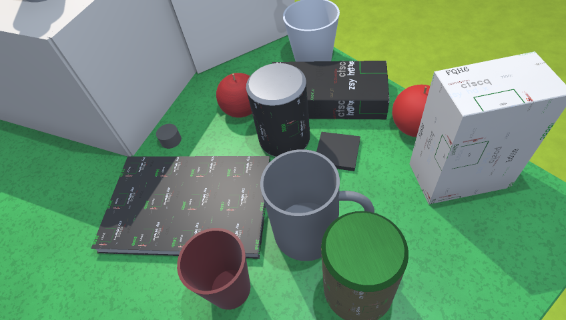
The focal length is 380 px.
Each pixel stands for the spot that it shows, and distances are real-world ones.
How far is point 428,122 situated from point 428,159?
46mm

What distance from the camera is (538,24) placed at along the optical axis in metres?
1.68

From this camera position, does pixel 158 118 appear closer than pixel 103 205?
No

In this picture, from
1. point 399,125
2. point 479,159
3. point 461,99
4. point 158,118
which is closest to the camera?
point 461,99

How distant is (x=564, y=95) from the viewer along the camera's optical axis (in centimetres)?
34.3

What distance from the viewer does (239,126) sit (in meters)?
0.58

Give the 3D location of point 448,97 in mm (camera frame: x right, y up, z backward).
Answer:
(156, 59, -360)

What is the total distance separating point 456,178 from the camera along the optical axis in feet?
1.40

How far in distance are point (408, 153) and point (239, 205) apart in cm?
23.4

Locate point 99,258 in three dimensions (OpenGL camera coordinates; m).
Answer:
(-0.226, -0.121, -0.470)

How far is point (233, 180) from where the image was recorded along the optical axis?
1.642 feet

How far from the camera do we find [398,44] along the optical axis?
67.01 inches

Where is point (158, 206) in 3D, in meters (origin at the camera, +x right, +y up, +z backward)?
(-0.159, -0.059, -0.488)

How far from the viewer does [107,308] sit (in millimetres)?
432

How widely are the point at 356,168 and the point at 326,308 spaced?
18.6 cm

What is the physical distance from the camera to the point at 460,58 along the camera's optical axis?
1.61 metres

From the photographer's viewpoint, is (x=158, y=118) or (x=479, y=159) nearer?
(x=479, y=159)

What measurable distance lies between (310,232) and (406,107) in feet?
0.72

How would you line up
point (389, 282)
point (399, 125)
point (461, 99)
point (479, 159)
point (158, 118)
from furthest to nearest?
point (158, 118) > point (399, 125) > point (479, 159) > point (461, 99) > point (389, 282)

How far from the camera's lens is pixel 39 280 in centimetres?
46.1

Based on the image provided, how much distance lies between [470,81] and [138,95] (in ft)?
1.39

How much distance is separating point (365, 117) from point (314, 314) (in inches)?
11.18
